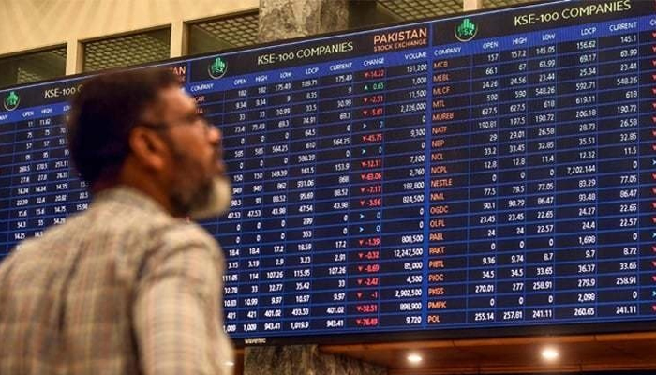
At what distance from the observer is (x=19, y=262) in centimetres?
208

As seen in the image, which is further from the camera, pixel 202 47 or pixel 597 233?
pixel 202 47

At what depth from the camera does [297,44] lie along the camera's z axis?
885 centimetres

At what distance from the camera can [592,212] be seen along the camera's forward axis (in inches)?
299

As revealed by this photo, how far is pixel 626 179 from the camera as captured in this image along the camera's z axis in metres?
7.57

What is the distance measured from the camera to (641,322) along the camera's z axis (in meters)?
7.34

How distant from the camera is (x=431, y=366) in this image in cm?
911

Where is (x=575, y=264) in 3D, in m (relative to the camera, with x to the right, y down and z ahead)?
(1.33, 0.42, 7.56)

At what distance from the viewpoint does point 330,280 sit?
8.25m

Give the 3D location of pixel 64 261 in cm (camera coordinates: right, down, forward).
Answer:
(-38, 11, 202)

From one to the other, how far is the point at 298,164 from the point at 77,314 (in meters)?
6.65

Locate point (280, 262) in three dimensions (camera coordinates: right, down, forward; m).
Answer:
(-0.28, 0.45, 8.46)

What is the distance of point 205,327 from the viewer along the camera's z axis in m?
1.91

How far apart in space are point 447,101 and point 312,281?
4.34 feet

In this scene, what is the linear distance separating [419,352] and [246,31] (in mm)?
3151

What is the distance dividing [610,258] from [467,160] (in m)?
1.05

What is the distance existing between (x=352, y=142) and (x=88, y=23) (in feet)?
11.6

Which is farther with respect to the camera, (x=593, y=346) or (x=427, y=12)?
(x=427, y=12)

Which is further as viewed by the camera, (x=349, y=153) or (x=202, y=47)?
(x=202, y=47)

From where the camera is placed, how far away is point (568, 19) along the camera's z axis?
26.2 feet

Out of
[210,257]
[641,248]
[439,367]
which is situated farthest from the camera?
[439,367]

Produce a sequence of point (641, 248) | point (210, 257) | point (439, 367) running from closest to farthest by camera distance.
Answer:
point (210, 257), point (641, 248), point (439, 367)

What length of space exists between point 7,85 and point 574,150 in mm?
5125
